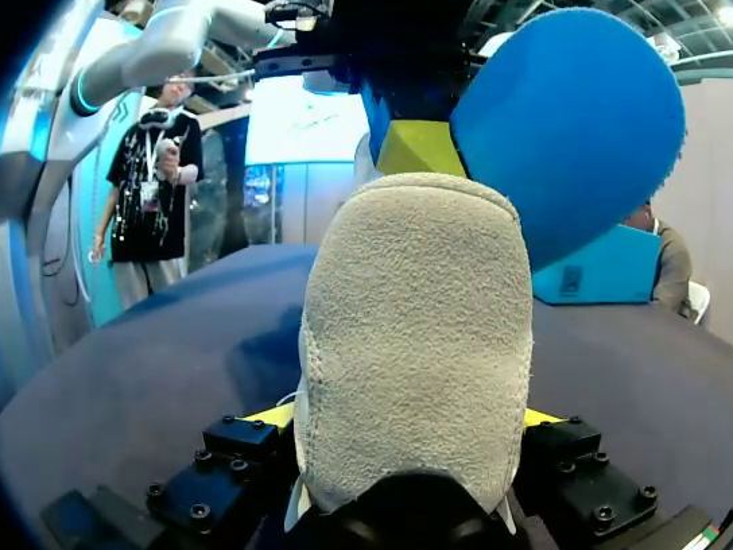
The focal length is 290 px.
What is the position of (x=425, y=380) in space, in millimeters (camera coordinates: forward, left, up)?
(58, -13, -23)

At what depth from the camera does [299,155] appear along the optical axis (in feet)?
5.57

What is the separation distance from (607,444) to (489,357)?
0.15 meters

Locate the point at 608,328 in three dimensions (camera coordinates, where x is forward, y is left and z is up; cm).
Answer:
(26.4, -31.1, -6.3)

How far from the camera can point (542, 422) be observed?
0.07 metres

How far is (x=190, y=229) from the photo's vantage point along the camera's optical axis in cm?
214.1

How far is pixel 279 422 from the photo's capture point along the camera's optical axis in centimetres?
8.4

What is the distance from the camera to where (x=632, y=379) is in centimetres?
15.6

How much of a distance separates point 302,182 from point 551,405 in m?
2.13

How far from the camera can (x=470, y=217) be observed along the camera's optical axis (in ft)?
0.20

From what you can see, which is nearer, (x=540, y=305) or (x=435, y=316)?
(x=435, y=316)

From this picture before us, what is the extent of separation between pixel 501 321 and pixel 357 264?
1.45 inches

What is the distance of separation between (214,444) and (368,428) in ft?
0.16

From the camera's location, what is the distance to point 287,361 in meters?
0.22

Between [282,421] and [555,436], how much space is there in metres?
0.09

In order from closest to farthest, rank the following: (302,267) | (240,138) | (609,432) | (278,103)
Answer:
(609,432), (302,267), (278,103), (240,138)

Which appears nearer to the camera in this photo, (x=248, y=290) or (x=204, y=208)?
(x=248, y=290)

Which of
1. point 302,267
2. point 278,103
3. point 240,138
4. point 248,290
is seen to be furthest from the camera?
point 240,138

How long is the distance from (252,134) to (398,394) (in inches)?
79.26

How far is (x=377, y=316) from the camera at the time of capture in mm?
64

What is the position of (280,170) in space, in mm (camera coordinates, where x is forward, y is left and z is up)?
(2012, 669, 802)

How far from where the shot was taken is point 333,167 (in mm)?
1932

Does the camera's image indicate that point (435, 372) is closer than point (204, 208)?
Yes
